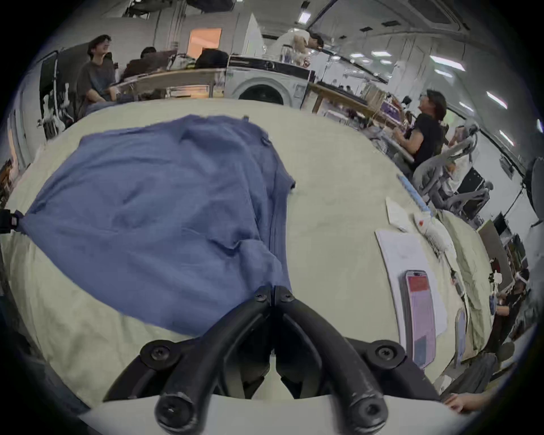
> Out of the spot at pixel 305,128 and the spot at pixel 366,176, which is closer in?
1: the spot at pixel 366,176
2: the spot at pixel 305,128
1
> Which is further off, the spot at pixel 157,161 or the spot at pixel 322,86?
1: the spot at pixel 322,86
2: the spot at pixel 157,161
1
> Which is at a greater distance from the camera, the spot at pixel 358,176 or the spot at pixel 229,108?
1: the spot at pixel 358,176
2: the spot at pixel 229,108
2
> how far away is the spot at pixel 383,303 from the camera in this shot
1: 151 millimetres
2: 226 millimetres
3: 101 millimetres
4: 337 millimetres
1
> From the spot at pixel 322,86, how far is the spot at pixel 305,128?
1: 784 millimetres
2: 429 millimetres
1
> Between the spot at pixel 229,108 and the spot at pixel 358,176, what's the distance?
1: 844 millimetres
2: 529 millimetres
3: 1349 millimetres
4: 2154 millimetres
2
